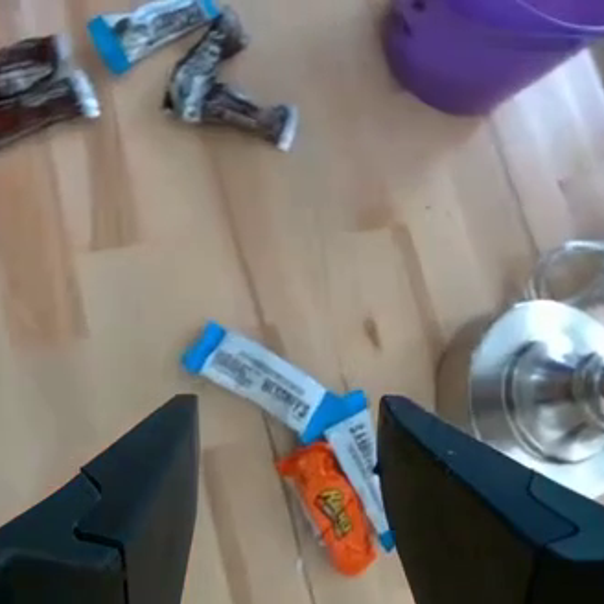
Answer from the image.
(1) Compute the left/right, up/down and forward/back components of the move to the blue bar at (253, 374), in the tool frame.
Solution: 7 mm to the left; 90 mm down; 217 mm forward.
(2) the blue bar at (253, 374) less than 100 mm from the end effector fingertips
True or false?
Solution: False.
